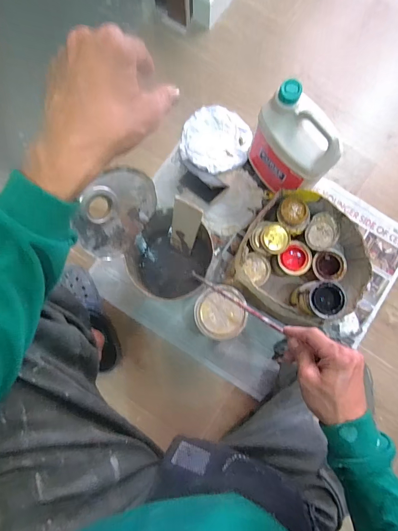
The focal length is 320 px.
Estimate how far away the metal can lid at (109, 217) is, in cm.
52.6
